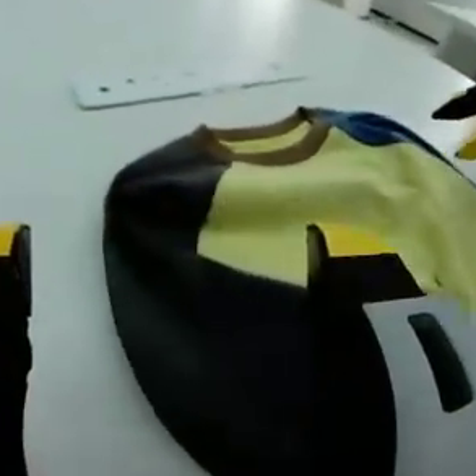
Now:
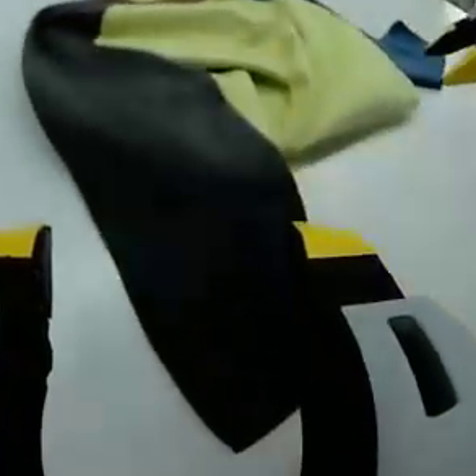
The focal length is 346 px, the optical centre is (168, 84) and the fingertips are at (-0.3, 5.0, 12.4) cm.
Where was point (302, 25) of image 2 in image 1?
[435, 196]
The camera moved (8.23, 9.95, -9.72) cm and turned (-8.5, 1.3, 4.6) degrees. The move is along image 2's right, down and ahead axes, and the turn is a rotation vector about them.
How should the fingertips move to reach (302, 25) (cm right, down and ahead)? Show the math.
Same point in image 1: (435, 196)
Lens distortion: too large to triangulate
Depth by eye ≈ 32.0 cm
Right of the camera ≈ 13.3 cm
Down from the camera ≈ -5.8 cm
From the fingertips = (right, down, depth) − fingertips = (13.3, -5.8, 32.0) − (-0.3, 5.0, 12.4) = (13.6, -10.8, 19.6) cm
Is that point where the fingertips would close? no
